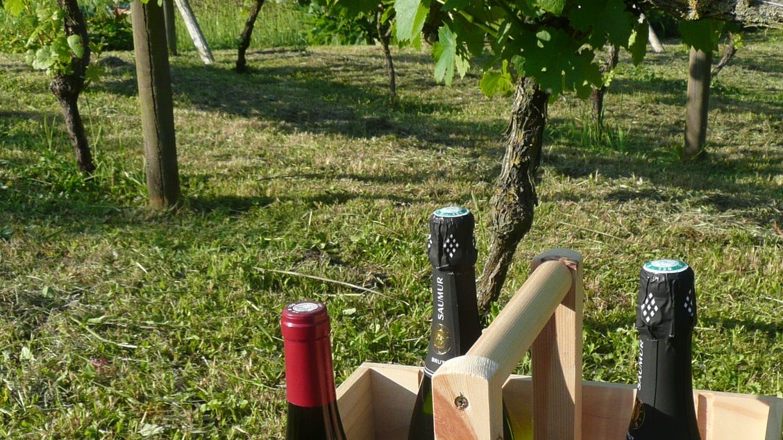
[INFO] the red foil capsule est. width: 3.0 centimeters
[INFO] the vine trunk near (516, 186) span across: 4.7 centimeters
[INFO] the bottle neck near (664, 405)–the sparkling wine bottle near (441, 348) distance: 17.0 centimeters
